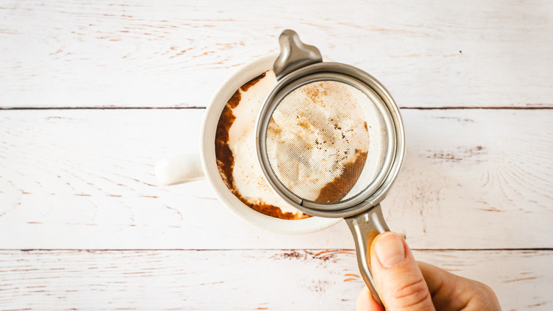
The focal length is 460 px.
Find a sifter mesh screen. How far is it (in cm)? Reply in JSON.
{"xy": [327, 141], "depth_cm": 23.9}
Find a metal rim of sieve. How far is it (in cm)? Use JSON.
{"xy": [386, 115], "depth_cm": 23.1}
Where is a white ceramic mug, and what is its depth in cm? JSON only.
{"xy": [209, 162], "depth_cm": 24.0}
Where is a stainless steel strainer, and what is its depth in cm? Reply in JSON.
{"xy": [330, 143], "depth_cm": 23.9}
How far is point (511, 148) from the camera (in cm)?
29.9
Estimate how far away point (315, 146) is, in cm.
23.9
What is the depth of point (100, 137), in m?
0.294
